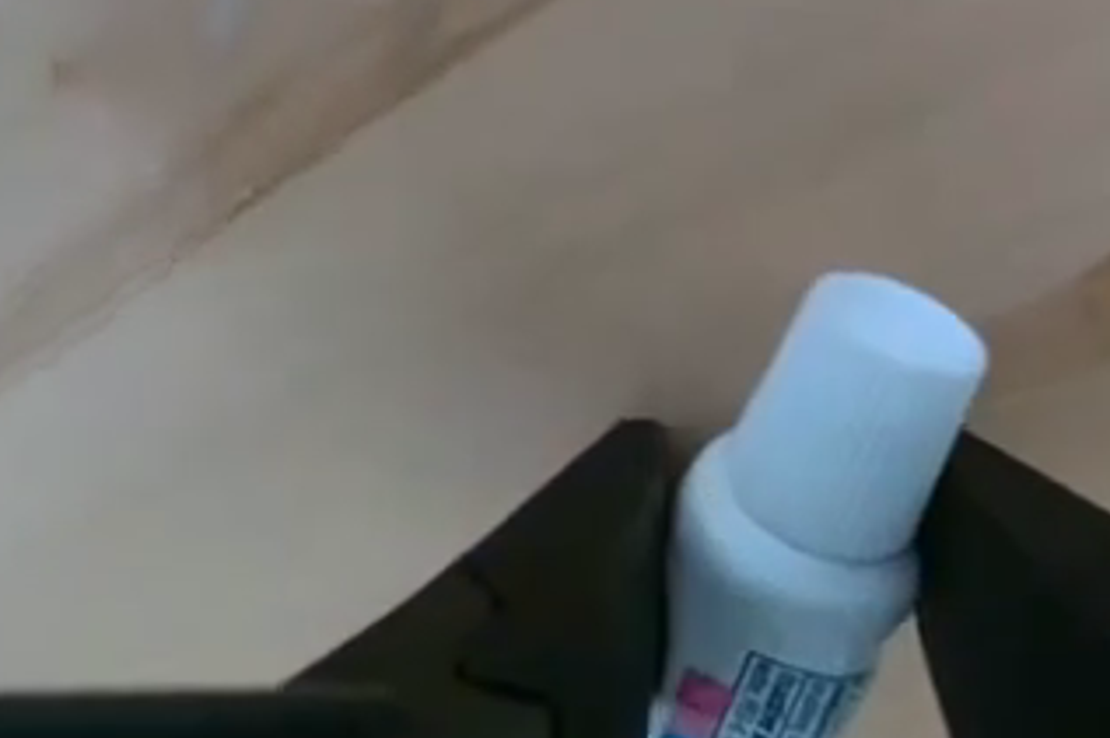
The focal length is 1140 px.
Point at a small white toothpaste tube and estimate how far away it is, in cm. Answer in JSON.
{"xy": [803, 494], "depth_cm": 9.0}
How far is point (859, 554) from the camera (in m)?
0.09
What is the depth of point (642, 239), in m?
0.10
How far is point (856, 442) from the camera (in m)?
0.09
